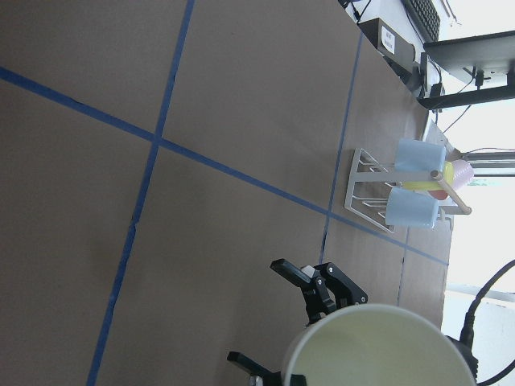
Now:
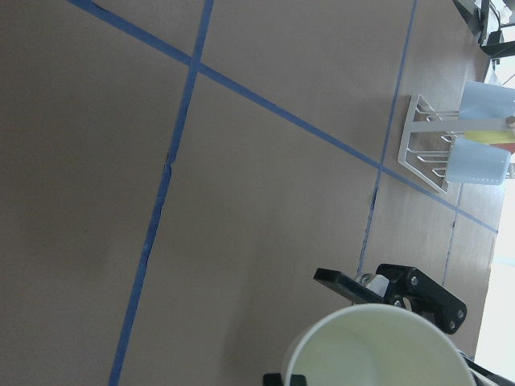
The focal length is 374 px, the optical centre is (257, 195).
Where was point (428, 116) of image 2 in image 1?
[372, 166]
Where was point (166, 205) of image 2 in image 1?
[131, 260]
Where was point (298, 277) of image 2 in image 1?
[254, 317]
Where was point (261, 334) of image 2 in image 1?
[219, 372]
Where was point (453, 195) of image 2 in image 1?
[401, 234]
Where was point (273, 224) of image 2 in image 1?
[229, 271]
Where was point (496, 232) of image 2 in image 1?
[446, 264]
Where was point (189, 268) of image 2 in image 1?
[151, 315]
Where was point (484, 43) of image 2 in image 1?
[426, 95]
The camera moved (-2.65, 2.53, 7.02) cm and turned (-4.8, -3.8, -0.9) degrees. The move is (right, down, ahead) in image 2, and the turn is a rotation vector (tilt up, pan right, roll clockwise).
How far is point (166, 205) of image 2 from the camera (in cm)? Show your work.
Match in image 1: (131, 260)
Lens distortion: small
Without the rotation = (131, 260) rotated by (4.8, 3.8, 0.9) degrees = (159, 225)
Shift in y = 225 − 205 = 20 px
Pixels from centre = 225 − 195 = 30 px
Depth = (focal length × move down − pixels from centre × move ahead) / shift = (374 × 2.53 − 30 × 7.02) / 20 = (946.22 − 210.6) / 20 = 735.62 / 20 = 36.8 cm
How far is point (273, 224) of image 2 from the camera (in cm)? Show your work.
Match in image 1: (229, 271)
Lens distortion: small
Without the rotation = (229, 271) rotated by (4.8, 3.8, 0.9) degrees = (253, 238)
Shift in x = 253 − 273 = -20 px
Pixels from centre = 253 − 257 = -4 px
Depth = (focal length × move right − pixels from centre × move ahead) / shift = (374 × (-2.65) − (-4) × 7.02) / (-20) = (-991.1 − (-28.08)) / (-20) = -963.02 / (-20) = 48.2 cm
